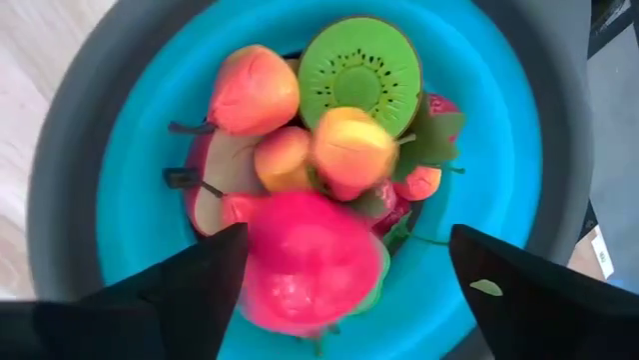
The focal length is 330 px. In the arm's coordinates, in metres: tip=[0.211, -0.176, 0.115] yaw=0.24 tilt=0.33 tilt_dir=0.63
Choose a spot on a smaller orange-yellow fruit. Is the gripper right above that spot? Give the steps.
Smaller orange-yellow fruit: at (283, 149)
Going straight down, the gripper lands at: (351, 236)
Gap right in the image ≈ -0.017 m
Gap up in the image ≈ 0.026 m
Image right, in the arm's axes = (cos(yaw), sin(yaw)) = (cos(0.24), sin(0.24)) = (0.971, 0.238)
Image up, in the arm's axes = (-sin(yaw), cos(yaw)) = (-0.238, 0.971)
Move = gap right * image right + gap up * image up = -0.017 * (0.971, 0.238) + 0.026 * (-0.238, 0.971) = (-0.023, 0.021) m
New position = tip + move = (0.211, -0.176) + (-0.023, 0.021) = (0.188, -0.155) m
Distance to move = sqrt((-0.023)^2 + 0.021^2) = 0.031 m
Lined up (within 0.02 m)? 0.031 >= 0.02, so no
